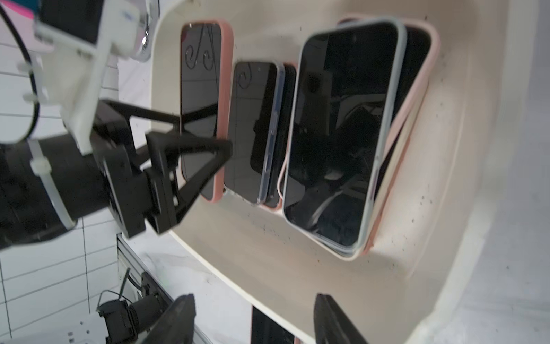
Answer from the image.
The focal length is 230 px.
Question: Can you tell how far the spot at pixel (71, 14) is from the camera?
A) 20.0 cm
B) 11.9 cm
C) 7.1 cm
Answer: B) 11.9 cm

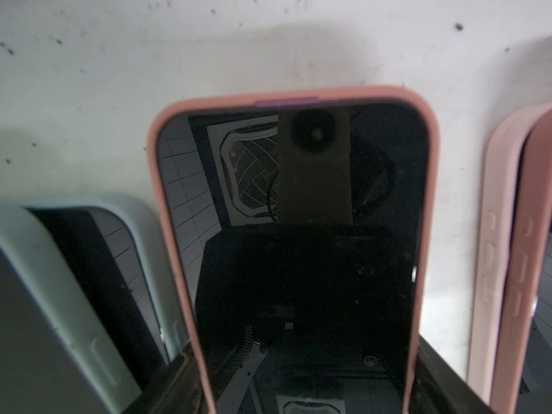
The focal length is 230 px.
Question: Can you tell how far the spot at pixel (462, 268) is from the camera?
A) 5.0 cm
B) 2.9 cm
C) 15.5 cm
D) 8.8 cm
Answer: D) 8.8 cm

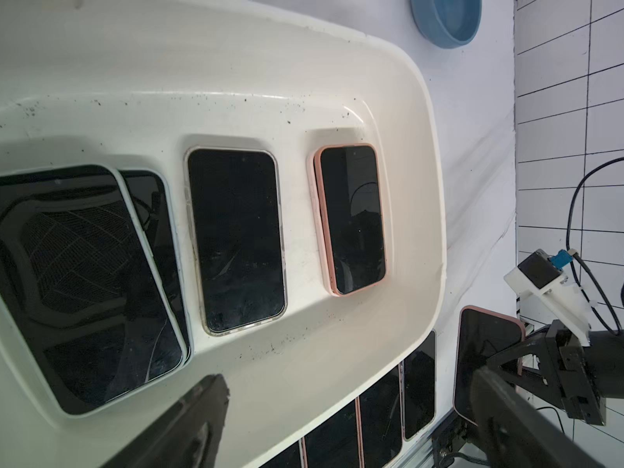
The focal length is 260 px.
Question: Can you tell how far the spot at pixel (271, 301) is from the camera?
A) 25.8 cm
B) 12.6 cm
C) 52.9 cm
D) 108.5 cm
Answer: A) 25.8 cm

